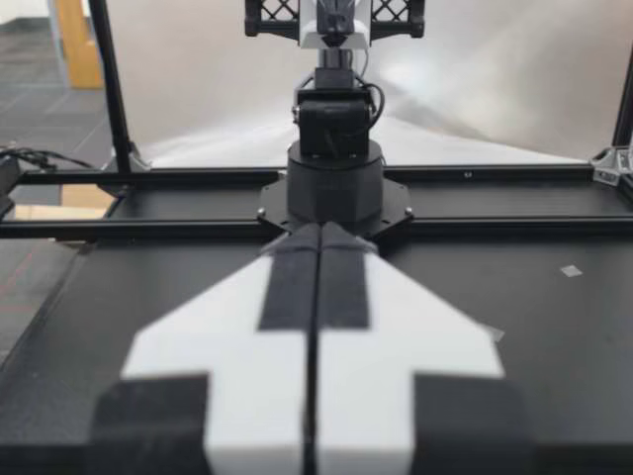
In this photo, of the point at (388, 174) and the point at (330, 78), the one closer to the camera is the point at (330, 78).
In this photo, of the point at (555, 316) and the point at (212, 262), the one closer to the camera is the point at (555, 316).
In this photo, of the point at (628, 87) and the point at (453, 268), the one closer to the camera is the point at (453, 268).
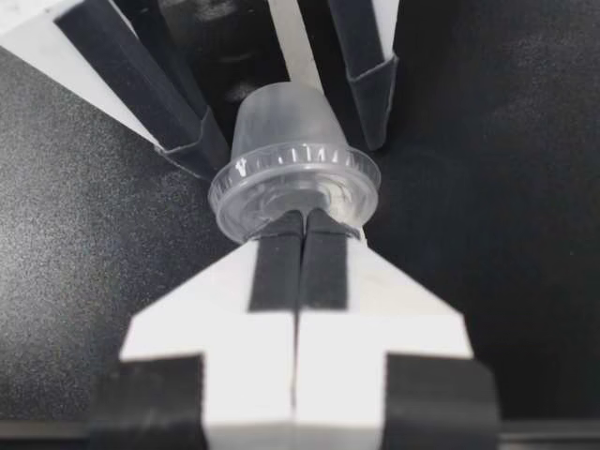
In this photo, of the point at (487, 244) and the point at (147, 181), the one closer to the camera is the point at (487, 244).
In this photo, of the point at (558, 242) and the point at (85, 184), the one closer to the camera is the point at (558, 242).
In this photo, of the point at (94, 59) and the point at (441, 268), the one closer to the camera is the point at (94, 59).
